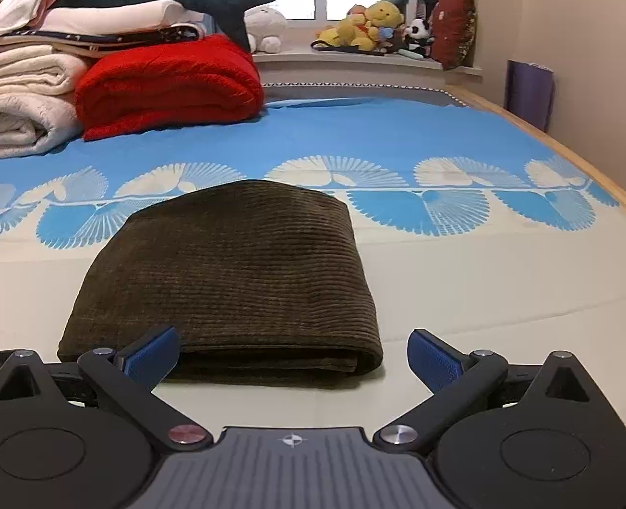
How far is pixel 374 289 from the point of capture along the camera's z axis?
0.429 meters

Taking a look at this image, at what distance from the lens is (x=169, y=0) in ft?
2.729

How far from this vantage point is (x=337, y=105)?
3.706 ft

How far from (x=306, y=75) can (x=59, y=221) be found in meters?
1.166

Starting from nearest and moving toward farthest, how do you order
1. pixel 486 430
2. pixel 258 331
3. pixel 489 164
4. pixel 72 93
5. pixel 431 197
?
pixel 486 430 < pixel 258 331 < pixel 431 197 < pixel 489 164 < pixel 72 93

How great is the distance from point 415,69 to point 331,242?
131.7 cm

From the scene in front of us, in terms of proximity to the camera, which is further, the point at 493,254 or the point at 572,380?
the point at 493,254

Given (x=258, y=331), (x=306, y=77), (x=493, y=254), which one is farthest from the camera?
(x=306, y=77)

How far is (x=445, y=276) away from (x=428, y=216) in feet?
0.513

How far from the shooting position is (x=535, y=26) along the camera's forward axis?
109.6cm

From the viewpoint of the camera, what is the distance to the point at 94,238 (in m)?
0.507

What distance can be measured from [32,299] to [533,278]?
0.701 metres

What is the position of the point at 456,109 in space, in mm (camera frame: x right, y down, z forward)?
(520, -512, 1137)

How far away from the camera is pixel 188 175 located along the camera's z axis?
69.9cm

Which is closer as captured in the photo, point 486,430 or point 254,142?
point 486,430

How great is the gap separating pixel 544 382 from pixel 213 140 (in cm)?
91.6

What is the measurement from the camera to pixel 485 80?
1.362 m

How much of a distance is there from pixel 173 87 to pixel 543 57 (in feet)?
4.746

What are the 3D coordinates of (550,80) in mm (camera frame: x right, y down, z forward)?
(970, -689, 1081)

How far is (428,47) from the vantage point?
4.654 feet

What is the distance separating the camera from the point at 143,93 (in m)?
0.860

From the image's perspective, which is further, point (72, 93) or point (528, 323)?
point (72, 93)

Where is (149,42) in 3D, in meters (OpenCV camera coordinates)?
(-0.490, -0.644, 0.868)
